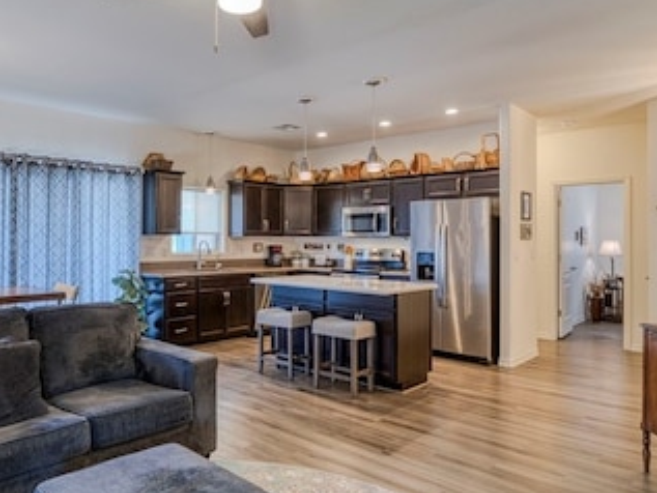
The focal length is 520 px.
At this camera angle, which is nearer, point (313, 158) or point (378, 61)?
point (378, 61)

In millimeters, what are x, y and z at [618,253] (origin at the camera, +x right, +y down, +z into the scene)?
(4690, 96, 9265)

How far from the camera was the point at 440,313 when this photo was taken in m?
6.07

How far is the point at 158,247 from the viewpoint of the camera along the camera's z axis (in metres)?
6.51

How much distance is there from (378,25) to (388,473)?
277 centimetres

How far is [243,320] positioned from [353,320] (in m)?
2.53

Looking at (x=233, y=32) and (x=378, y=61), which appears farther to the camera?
(x=378, y=61)

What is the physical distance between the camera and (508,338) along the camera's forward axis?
5688mm

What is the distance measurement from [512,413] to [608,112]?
3791 millimetres

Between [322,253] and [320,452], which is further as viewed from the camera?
[322,253]

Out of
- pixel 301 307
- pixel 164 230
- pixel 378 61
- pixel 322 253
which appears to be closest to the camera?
pixel 378 61

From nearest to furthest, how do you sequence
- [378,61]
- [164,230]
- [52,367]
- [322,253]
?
[52,367] < [378,61] < [164,230] < [322,253]

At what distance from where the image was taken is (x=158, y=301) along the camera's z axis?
233 inches

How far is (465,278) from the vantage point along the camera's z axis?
5876mm

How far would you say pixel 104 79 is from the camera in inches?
171

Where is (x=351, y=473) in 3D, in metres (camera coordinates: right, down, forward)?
(0.10, 1.28, 3.00)

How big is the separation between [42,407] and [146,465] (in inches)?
36.9

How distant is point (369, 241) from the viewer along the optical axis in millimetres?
7637

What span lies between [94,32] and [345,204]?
4700 millimetres

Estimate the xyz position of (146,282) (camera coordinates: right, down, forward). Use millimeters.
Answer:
(-2225, 428, 5960)

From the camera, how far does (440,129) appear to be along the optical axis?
6.96 meters

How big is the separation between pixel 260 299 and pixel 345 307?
7.95 ft

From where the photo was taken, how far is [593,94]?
5336 millimetres
